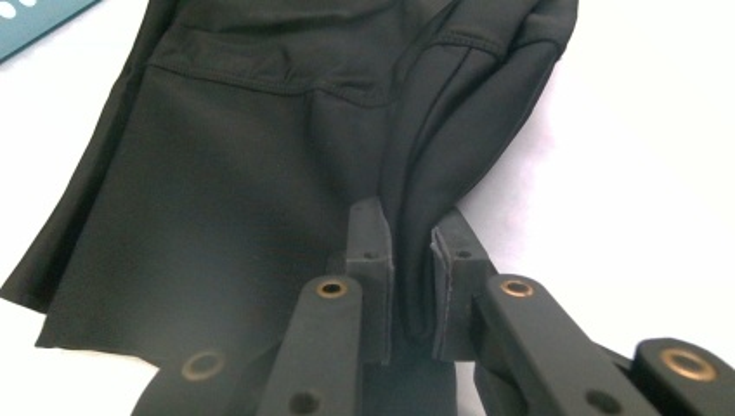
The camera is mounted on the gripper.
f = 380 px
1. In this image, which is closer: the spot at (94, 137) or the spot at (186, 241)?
The nearer one is the spot at (186, 241).
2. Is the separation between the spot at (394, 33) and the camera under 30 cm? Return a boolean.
True
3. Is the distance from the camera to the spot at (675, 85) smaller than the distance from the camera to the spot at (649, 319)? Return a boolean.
False
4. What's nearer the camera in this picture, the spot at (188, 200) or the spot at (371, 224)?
That would be the spot at (371, 224).
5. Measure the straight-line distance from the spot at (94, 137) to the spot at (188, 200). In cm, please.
I get 6.7 cm.
